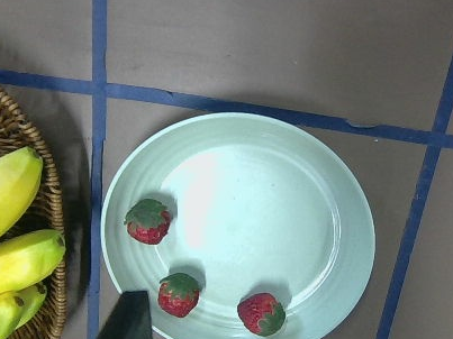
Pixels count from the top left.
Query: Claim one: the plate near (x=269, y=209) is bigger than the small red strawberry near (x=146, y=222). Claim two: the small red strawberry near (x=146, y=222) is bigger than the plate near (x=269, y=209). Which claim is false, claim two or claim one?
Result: claim two
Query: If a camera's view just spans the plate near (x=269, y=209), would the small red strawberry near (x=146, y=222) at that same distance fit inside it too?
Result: yes
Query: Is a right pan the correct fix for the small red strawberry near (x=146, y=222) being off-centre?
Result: no
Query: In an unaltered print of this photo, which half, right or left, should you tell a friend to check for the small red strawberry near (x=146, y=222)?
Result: left
